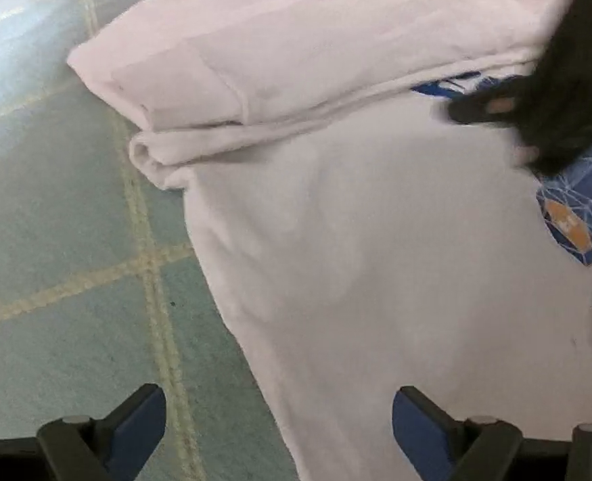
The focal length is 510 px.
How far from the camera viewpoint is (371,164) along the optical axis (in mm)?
240

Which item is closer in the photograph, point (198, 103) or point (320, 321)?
point (320, 321)

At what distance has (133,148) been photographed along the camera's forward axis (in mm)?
249

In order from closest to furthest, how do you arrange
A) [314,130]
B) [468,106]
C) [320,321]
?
[468,106] → [320,321] → [314,130]

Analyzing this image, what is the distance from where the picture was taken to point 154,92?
0.887 feet

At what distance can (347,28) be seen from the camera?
1.007 ft

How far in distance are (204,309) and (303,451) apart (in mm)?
70

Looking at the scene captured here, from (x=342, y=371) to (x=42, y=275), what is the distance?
0.462 ft

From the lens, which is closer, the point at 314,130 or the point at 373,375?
the point at 373,375

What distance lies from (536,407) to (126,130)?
241 mm

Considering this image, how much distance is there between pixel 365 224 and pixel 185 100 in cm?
12.3

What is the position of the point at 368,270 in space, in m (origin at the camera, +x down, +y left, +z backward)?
(0.013, -0.030, -0.208)

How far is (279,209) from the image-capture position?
22.7 cm

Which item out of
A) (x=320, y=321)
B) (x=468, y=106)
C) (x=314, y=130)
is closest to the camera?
(x=468, y=106)

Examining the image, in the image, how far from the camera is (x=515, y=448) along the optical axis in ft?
0.27

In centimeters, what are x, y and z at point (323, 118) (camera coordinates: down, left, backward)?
(-6.4, -1.4, -25.9)

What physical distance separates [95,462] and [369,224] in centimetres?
16.6

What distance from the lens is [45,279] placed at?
20.9 centimetres

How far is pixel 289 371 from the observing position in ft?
0.60

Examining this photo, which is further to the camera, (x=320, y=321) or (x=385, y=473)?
(x=320, y=321)

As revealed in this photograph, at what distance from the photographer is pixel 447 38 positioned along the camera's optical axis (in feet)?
0.99

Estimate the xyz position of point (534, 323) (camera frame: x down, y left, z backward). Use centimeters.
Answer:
(3.3, -10.0, -19.1)

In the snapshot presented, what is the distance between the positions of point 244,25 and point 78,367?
0.23 metres
